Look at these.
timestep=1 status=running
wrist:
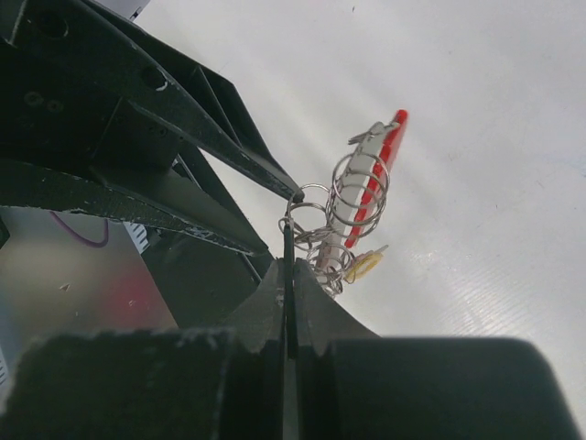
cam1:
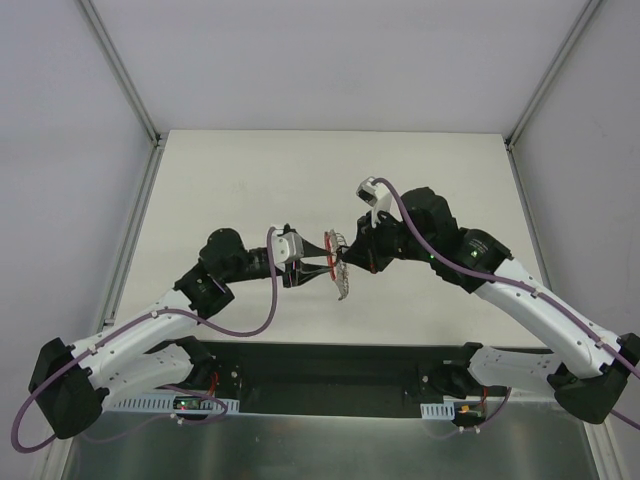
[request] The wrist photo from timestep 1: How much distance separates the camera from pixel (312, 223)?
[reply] 42.6 cm
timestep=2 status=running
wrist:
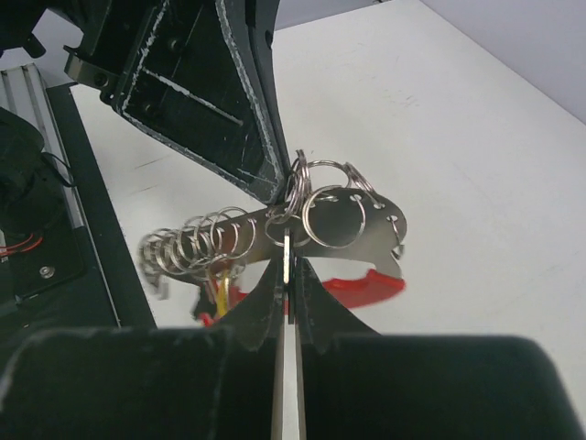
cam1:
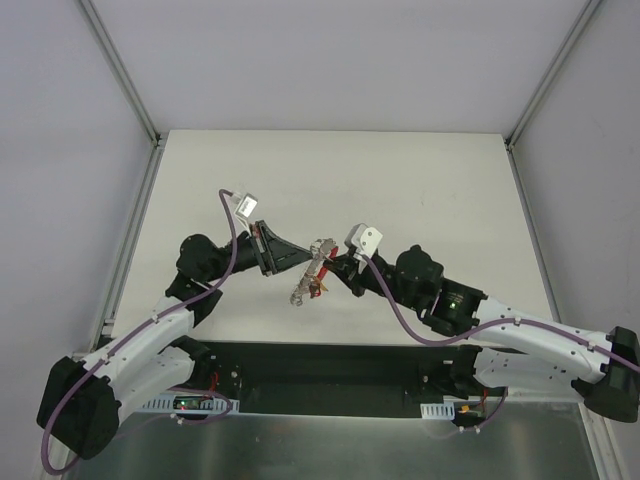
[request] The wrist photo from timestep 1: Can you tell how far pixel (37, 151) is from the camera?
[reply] 13.6 cm
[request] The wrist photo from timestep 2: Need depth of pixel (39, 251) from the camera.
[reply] 39.7 cm
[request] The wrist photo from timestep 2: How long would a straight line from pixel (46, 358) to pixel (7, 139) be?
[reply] 38.6 cm
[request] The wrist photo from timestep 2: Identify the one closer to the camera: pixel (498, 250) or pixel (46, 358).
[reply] Pixel (46, 358)
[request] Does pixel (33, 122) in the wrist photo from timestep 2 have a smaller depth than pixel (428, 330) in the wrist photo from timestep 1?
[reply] No
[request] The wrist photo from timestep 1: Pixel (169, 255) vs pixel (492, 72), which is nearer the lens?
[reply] Pixel (492, 72)
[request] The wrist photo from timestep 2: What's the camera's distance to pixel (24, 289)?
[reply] 37.5 cm
